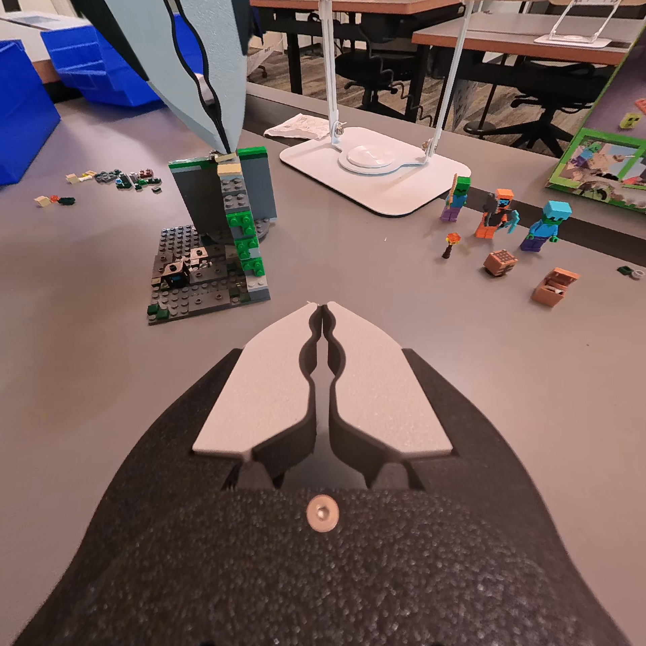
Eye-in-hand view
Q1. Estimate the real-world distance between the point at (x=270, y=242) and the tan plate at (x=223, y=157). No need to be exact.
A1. In the real scene, the point at (x=270, y=242) and the tan plate at (x=223, y=157) are separated by 9 centimeters, point to point.

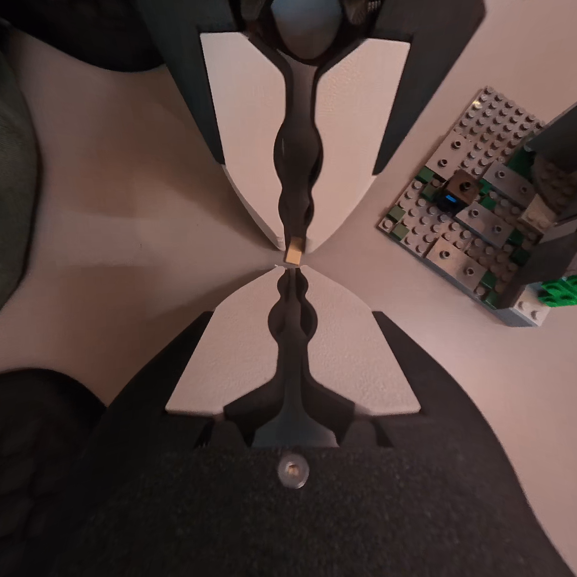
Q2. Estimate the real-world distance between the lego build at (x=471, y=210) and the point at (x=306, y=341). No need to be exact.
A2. In the real scene, the lego build at (x=471, y=210) and the point at (x=306, y=341) are separated by 12 centimeters, point to point.

